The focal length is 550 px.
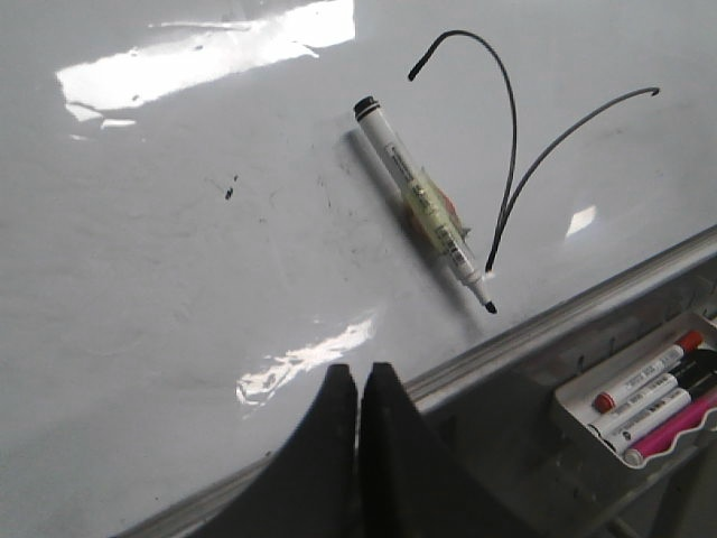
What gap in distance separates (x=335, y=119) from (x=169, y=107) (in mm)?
88

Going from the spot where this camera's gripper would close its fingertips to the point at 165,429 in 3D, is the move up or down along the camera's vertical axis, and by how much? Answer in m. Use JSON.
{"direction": "down", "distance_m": 0.049}

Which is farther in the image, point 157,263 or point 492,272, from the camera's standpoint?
point 492,272

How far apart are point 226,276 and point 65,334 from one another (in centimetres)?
7.3

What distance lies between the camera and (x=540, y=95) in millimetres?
370

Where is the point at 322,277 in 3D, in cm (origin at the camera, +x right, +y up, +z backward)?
(-1.9, -1.6, -29.0)

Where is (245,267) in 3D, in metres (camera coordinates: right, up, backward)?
(-0.057, -0.010, -0.277)

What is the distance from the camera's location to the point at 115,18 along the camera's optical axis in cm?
27.9

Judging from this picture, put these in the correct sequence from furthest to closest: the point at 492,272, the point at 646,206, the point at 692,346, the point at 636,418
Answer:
the point at 692,346
the point at 636,418
the point at 646,206
the point at 492,272

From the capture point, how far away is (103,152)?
264 mm

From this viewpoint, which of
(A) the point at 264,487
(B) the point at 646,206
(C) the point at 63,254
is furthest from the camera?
(B) the point at 646,206

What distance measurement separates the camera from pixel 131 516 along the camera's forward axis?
0.782ft

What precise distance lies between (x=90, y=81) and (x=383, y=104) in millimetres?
155

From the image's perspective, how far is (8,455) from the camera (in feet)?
0.745

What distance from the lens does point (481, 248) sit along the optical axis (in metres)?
0.330

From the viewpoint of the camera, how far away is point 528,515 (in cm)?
54.3

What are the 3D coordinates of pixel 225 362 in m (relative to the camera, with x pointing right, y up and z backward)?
(-0.064, -0.055, -0.264)

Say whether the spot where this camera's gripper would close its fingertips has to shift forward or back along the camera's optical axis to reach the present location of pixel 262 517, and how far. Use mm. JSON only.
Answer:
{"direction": "back", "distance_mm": 54}

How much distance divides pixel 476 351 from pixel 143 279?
0.597 feet

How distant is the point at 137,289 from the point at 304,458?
20.4 centimetres

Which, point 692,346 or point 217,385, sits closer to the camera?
point 217,385

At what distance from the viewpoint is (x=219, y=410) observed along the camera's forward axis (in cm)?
25.9

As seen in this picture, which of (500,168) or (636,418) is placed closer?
(500,168)

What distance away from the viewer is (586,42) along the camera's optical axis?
1.293 ft

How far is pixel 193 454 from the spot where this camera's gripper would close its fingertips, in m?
0.166

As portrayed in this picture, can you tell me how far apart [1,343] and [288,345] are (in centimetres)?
12.3

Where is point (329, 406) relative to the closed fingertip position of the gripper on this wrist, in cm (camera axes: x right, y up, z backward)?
(-0.4, 0.7, 2.5)
